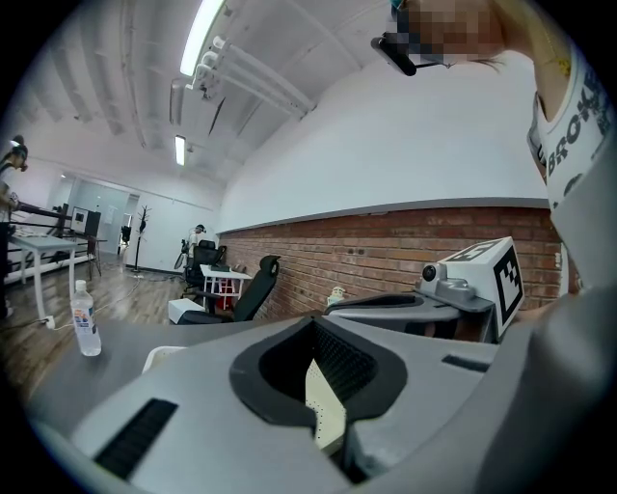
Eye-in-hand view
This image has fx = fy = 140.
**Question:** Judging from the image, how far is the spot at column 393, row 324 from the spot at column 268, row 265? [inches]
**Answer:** About 44.8 in.

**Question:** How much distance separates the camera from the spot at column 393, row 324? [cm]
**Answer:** 8.7 cm from the camera.

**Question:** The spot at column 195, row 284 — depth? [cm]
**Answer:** Roughly 213.9 cm.

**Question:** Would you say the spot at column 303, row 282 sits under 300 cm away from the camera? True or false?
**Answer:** True.

